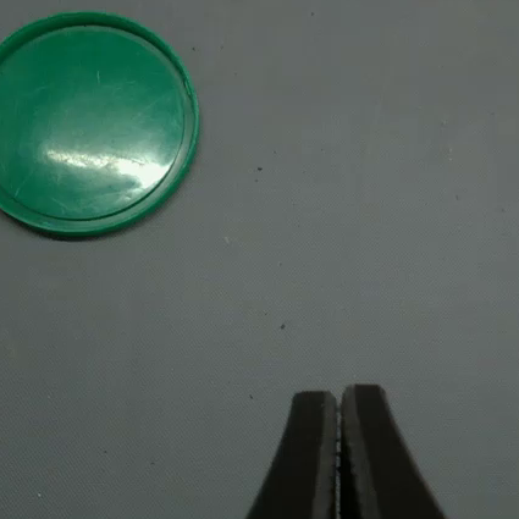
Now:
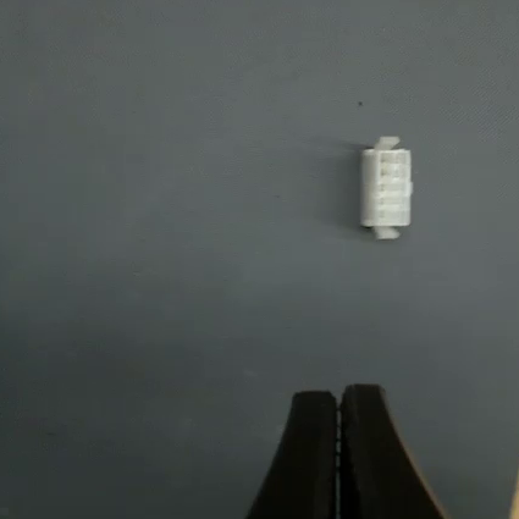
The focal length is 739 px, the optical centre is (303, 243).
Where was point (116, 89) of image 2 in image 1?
out of view
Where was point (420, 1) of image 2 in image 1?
out of view
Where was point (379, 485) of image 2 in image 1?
on the gripper
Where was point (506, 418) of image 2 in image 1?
out of view
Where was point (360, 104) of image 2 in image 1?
out of view
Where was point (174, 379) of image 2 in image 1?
[352, 110]
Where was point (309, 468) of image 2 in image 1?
on the gripper
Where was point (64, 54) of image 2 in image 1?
out of view
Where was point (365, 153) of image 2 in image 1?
out of view
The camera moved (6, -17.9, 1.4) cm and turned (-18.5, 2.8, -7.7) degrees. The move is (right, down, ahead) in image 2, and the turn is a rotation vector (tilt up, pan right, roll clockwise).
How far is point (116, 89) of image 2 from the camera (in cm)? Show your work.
Same point in image 1: out of view, so can't triangulate
Estimated depth ~ 23.2 cm
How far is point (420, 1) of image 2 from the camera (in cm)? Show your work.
Same point in image 1: out of view, so can't triangulate
Estimated depth ~ 23.6 cm
